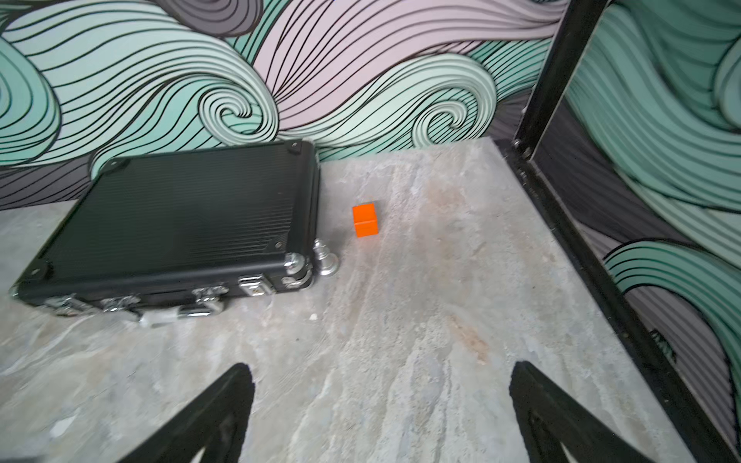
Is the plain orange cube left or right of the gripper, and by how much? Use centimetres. The side offset from the fingertips to the plain orange cube works out to 1.7 centimetres left.
